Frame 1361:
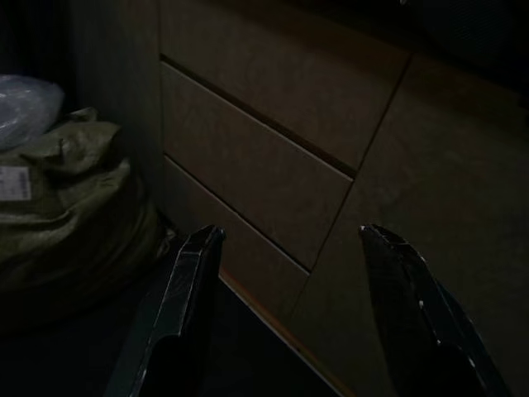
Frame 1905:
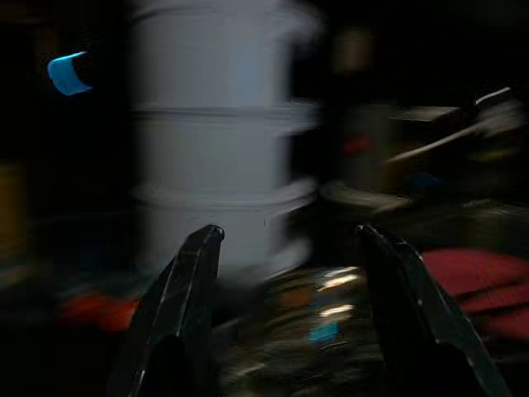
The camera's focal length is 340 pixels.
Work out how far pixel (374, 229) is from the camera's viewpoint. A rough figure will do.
Pixel (374, 229) has a depth from the camera of 103 mm.
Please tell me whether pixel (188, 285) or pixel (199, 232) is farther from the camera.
Depth comparison of pixel (188, 285) and pixel (199, 232): the farther is pixel (199, 232).
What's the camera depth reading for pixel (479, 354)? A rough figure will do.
Seen from the camera, pixel (479, 354) lies at a depth of 64 mm.
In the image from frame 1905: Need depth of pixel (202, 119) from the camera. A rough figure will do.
The camera depth at pixel (202, 119) is 390 mm.
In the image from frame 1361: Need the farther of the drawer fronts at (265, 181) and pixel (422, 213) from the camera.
Of the drawer fronts at (265, 181) and pixel (422, 213), the one sitting further away is the drawer fronts at (265, 181).
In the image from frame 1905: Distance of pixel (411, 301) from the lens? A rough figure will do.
From where the picture was taken, pixel (411, 301) is about 74 mm away.
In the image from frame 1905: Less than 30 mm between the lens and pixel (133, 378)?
No.
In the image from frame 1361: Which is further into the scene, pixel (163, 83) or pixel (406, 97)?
Between pixel (163, 83) and pixel (406, 97), the greater distance from the camera belongs to pixel (163, 83).
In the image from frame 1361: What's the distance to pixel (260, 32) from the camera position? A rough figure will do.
Relative to the camera, pixel (260, 32) sits at a depth of 493 mm.
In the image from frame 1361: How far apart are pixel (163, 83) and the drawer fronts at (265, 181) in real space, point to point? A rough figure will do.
The distance of pixel (163, 83) from the drawer fronts at (265, 181) is about 313 mm.
